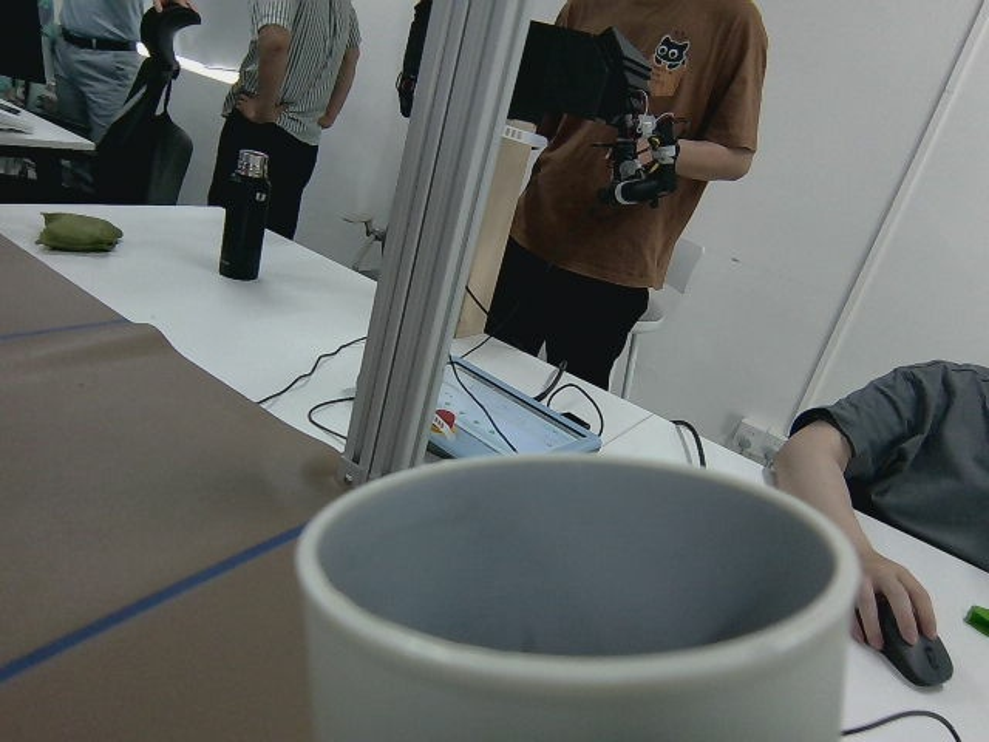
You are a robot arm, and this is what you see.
Seen from the camera, the onlooker at <289, 91> lies at a depth of 2.23 meters.
Looking through the camera, the bottle is about 1.25 meters away.
A straight line from the cup at <513, 599> to the bottle at <249, 189> would be 1.23 meters long.
At its longest, the bottle measures roughly 0.23 meters.
